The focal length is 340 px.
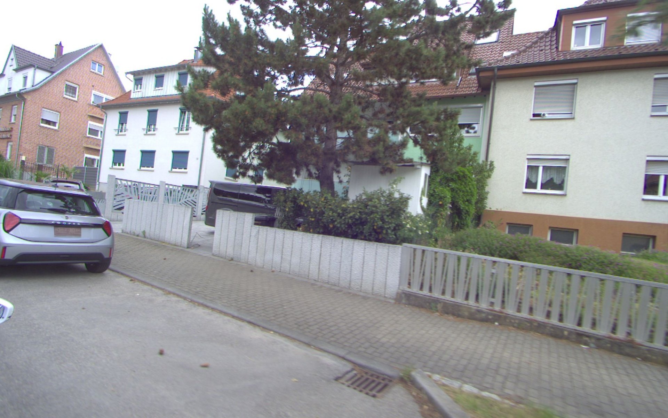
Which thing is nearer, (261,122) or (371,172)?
(261,122)

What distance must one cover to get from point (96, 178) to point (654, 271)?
3299 centimetres

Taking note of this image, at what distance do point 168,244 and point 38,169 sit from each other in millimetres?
29187

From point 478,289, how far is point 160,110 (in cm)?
2514

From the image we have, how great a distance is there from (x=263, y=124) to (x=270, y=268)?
314 centimetres

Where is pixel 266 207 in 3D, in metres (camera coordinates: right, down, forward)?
(-2.53, -0.38, 12.55)

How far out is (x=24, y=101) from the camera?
2885 cm

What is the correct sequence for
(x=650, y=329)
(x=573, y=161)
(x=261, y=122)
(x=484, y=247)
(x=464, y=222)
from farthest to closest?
(x=573, y=161), (x=464, y=222), (x=484, y=247), (x=261, y=122), (x=650, y=329)

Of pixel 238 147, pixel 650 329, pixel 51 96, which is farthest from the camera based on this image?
pixel 51 96

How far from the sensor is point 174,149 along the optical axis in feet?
76.9

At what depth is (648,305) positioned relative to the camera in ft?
15.5

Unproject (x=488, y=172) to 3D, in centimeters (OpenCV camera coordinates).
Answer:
(625, -181, 1398)

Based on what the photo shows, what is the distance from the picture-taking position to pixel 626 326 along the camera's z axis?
4.81 m

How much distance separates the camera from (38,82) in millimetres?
29884

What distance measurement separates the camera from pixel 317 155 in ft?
26.9

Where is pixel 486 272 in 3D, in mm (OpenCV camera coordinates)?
(2987, 1021, 6789)

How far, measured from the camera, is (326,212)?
7714 mm

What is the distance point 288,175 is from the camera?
333 inches

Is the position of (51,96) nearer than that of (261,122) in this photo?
No

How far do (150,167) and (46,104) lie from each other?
46.9ft

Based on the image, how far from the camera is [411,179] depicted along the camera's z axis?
8.46 metres

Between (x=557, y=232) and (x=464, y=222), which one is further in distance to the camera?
(x=557, y=232)

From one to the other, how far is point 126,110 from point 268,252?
2455 cm
